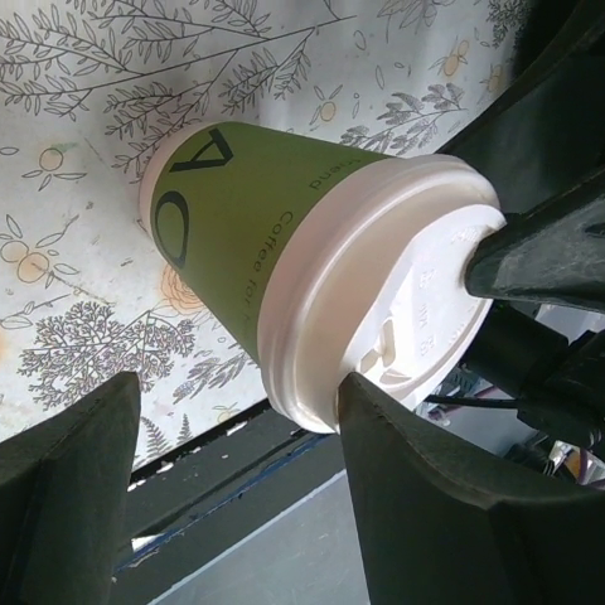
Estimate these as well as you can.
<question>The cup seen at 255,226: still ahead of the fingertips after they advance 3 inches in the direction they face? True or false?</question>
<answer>false</answer>
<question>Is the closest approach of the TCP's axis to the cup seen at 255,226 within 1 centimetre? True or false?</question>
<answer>false</answer>
